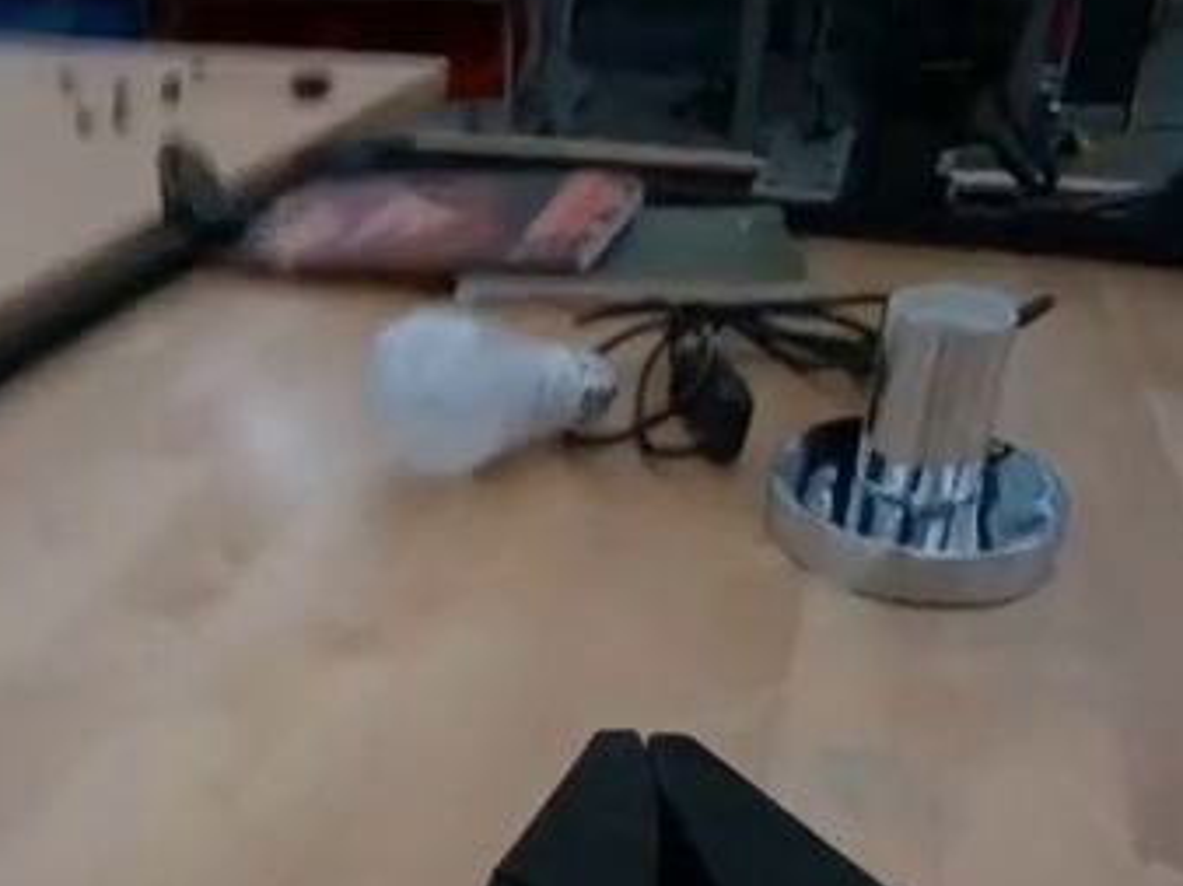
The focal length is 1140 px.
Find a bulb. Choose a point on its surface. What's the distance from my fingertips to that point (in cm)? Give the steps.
Where the fingertips would meet: pixel (642, 776), depth ≈ 11.0 cm
Bulb: pixel (477, 386), depth ≈ 40.6 cm
Forward = object depth - fingertip depth = 40.6 - 11.0 = 29.6 cm
Right of the fingertips ≈ -3.1 cm
Down from the fingertips ≈ -8.7 cm
Straight-line distance = √(forward² + right² + down²) = √(29.6² + (-3.1)² + (-8.7)²) = 31.0 cm
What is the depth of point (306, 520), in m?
0.386
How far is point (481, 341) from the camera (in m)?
0.407
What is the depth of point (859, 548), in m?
0.362
